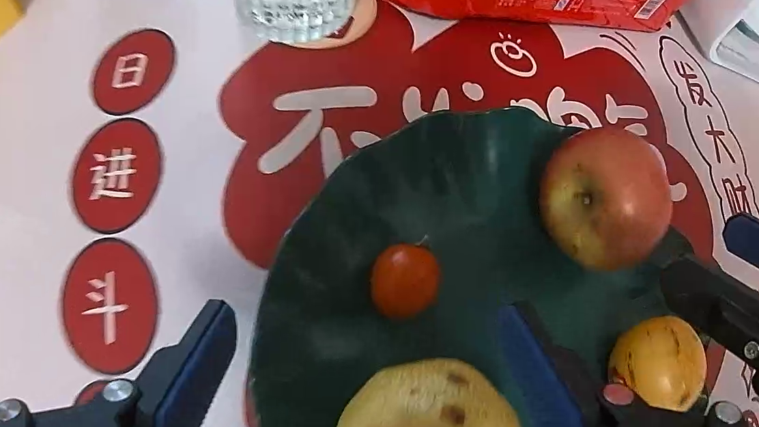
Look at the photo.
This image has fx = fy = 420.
- If both sat the same distance from one lamp, which of the small tomato located at (404, 282) or the red apple would cast the smaller shadow? Format: JSON
- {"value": "the small tomato"}
- Which way does the small orange-yellow fruit located at (656, 371) slide in the picture if it's pulled away from the small tomato located at (404, 282), right or left? Format: JSON
- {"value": "right"}
- Sliding a ruler held flat across the picture from its bottom edge upward, which of the red apple or the small tomato located at (404, 282) does the ruler reach first? Format: JSON
- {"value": "the small tomato"}
- If both sat the same distance from one lamp, which of the red apple or the small tomato located at (404, 282) would cast the larger shadow? Format: JSON
- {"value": "the red apple"}
